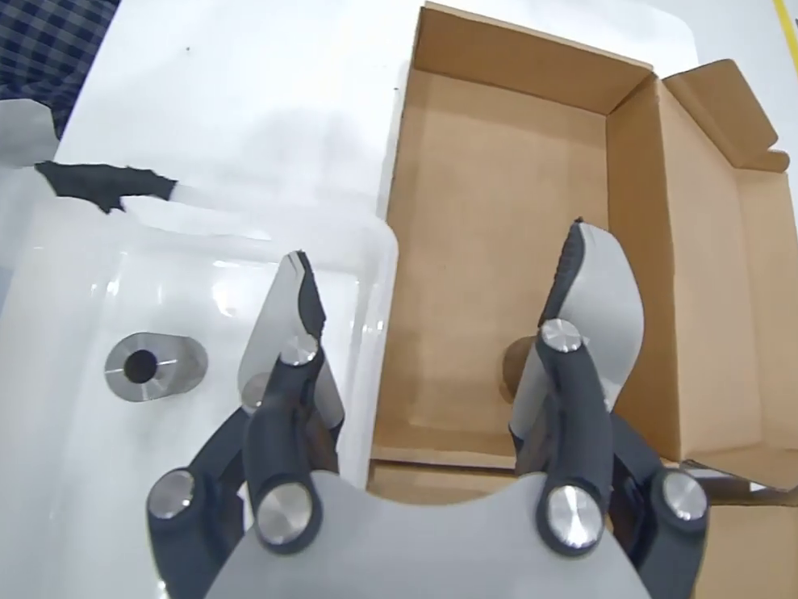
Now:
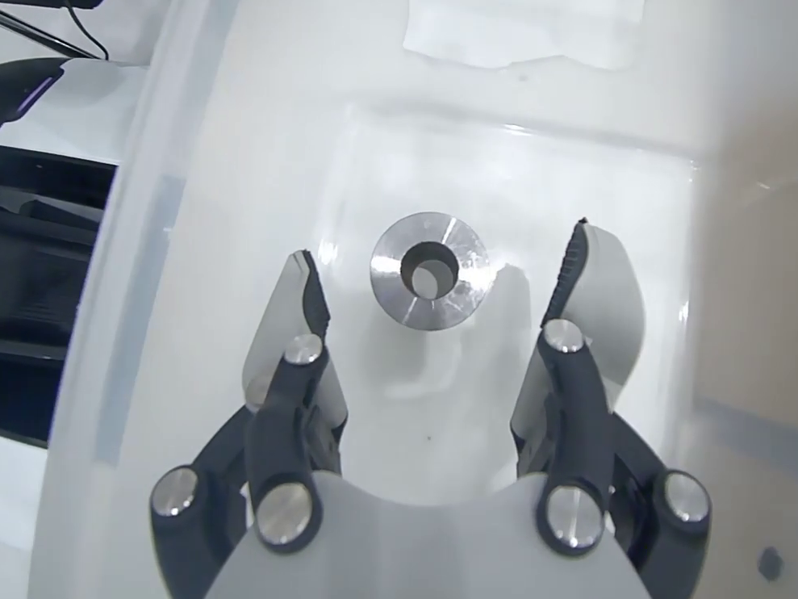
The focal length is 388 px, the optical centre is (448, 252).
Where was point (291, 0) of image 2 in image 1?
[60, 214]
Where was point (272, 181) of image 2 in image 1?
[62, 305]
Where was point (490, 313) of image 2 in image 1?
[217, 383]
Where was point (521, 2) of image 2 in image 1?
[190, 218]
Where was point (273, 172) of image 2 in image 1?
[63, 299]
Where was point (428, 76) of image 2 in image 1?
[169, 236]
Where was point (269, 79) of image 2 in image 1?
[49, 255]
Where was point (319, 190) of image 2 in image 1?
[99, 307]
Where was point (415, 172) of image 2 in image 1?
[170, 291]
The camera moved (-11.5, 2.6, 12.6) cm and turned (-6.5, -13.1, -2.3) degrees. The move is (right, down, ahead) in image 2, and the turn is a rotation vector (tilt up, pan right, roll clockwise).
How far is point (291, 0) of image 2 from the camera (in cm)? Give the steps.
Match in image 1: (60, 214)
Lens distortion: too large to triangulate
Depth ≈ 12.0 cm
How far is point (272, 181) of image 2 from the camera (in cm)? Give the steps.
Match in image 1: (62, 305)
Lens distortion: too large to triangulate
Depth ≈ 16.6 cm
